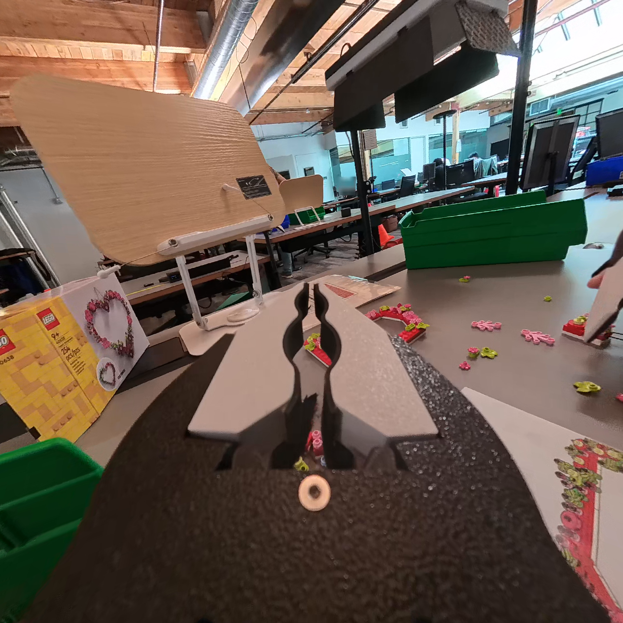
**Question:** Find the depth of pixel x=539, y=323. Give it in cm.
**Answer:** about 30.9 cm

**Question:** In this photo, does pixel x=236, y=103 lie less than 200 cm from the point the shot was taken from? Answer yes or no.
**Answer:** no

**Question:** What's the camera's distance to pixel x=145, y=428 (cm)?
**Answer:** about 6.5 cm

